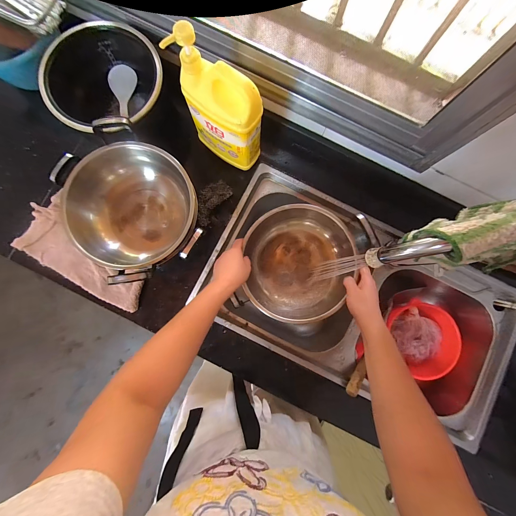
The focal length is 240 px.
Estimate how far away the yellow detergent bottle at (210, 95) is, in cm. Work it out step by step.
Opposite edges: (183, 19), (248, 170)
Actual size ≈ 30.9 cm
Size in pixels = √((248 − 183)² + (170 − 19)²) = 164 px
Distance from the camera = focal length × actual size / size in pixels = 240 × 30.9 / 164 = 45.2 cm
